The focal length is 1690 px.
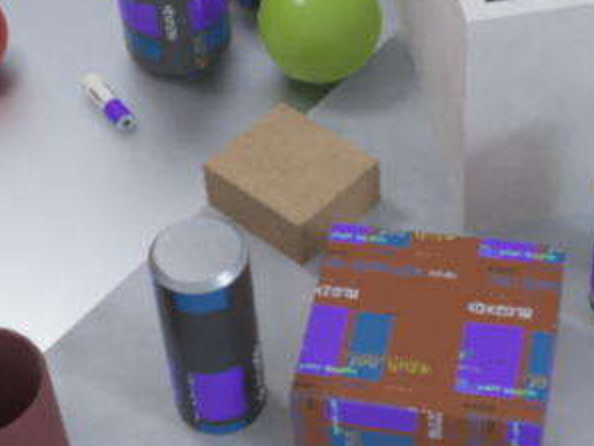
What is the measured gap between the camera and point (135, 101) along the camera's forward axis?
1157 mm

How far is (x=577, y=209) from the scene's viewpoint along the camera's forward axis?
1.057m

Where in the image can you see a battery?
(109, 103)

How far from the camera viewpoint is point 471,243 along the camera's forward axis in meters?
0.964

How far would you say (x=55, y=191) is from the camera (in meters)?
1.104

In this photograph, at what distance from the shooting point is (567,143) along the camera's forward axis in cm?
101.3

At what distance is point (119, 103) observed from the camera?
3.729ft
